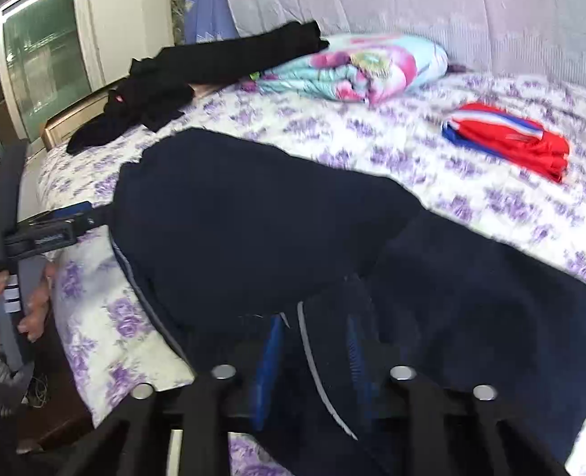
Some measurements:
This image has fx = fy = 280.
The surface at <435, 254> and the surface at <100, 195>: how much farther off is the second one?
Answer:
16.5 cm
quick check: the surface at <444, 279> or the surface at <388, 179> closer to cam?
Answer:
the surface at <444, 279>
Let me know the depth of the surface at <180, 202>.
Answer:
26.8 cm
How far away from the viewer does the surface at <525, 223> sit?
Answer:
22.4 cm
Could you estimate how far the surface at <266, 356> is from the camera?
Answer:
8.6 cm
